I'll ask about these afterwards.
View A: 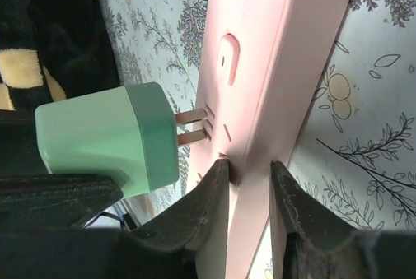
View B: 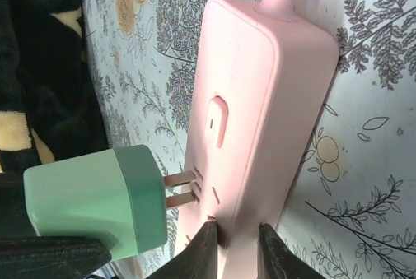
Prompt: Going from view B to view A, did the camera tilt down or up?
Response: down

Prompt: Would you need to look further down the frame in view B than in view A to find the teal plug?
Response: yes

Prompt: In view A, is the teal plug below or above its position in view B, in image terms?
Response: above

